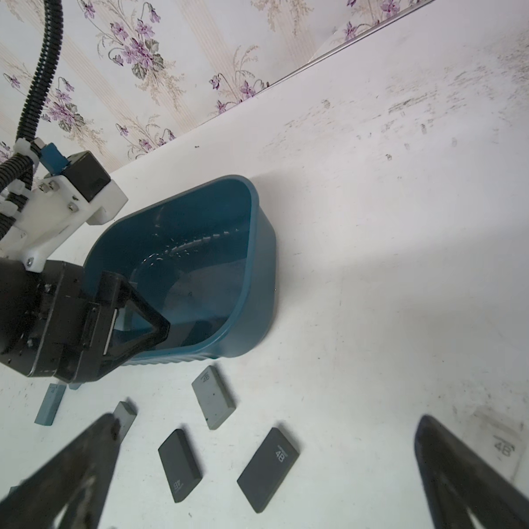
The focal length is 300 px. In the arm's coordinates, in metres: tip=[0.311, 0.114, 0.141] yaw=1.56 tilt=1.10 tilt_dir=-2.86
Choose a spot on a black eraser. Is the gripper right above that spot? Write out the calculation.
Black eraser: pixel (274, 458)
Going straight down, the gripper lands at: (365, 449)
Gap right in the picture ~ -0.063 m
Gap up in the picture ~ -0.005 m
Picture right, in the arm's axes = (cos(yaw), sin(yaw)) = (cos(1.56), sin(1.56)) = (0.011, 1.000)
Picture up, in the arm's axes = (-sin(yaw), cos(yaw)) = (-1.000, 0.011)
Move = gap right * picture right + gap up * picture up = -0.063 * (0.011, 1.000) + (-0.005) * (-1.000, 0.011) = (0.004, -0.063) m
New position = tip + move = (0.311, 0.114) + (0.004, -0.063) = (0.315, 0.051) m
Distance to move = sqrt(0.004**2 + (-0.063)**2) = 0.063 m
Lined up (within 0.02 m)? 0.063 >= 0.02, so no
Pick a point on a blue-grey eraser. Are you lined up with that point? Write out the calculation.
Blue-grey eraser: pixel (54, 395)
Going straight down, the gripper lands at: (365, 449)
Gap right in the picture ~ -0.375 m
Gap up in the picture ~ 0.058 m
Picture right, in the arm's axes = (cos(yaw), sin(yaw)) = (cos(1.56), sin(1.56)) = (0.011, 1.000)
Picture up, in the arm's axes = (-sin(yaw), cos(yaw)) = (-1.000, 0.011)
Move = gap right * picture right + gap up * picture up = -0.375 * (0.011, 1.000) + 0.058 * (-1.000, 0.011) = (-0.062, -0.374) m
New position = tip + move = (0.311, 0.114) + (-0.062, -0.374) = (0.249, -0.260) m
Distance to move = sqrt((-0.062)**2 + (-0.374)**2) = 0.379 m
Lined up (within 0.02 m)? 0.379 >= 0.02, so no
